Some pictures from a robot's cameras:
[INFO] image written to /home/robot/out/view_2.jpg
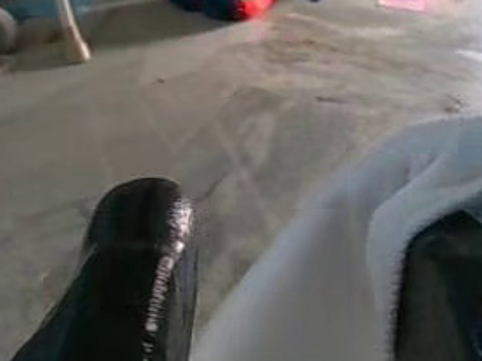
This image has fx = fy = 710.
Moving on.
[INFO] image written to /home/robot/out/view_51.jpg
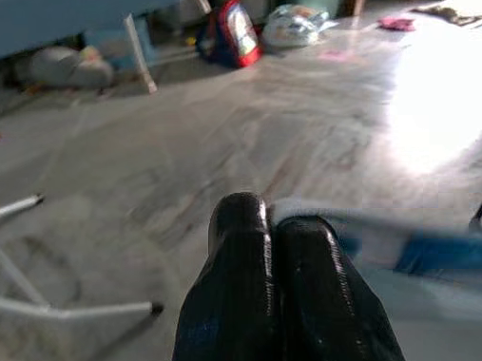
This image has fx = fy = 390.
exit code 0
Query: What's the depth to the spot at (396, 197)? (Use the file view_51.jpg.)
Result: Approximately 1189 mm.
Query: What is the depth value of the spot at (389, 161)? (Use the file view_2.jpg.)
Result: Approximately 103 mm.
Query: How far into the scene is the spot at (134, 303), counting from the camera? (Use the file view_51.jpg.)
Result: Approximately 897 mm.
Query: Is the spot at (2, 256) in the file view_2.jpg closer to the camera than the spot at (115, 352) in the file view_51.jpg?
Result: Nope.
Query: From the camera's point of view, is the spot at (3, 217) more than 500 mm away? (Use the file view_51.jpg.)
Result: Yep.
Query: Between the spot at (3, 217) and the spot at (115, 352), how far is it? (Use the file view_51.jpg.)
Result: Approximately 553 mm.
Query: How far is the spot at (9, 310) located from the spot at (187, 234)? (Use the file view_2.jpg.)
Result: Approximately 1073 mm.
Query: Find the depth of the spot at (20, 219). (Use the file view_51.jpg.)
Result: Approximately 1086 mm.
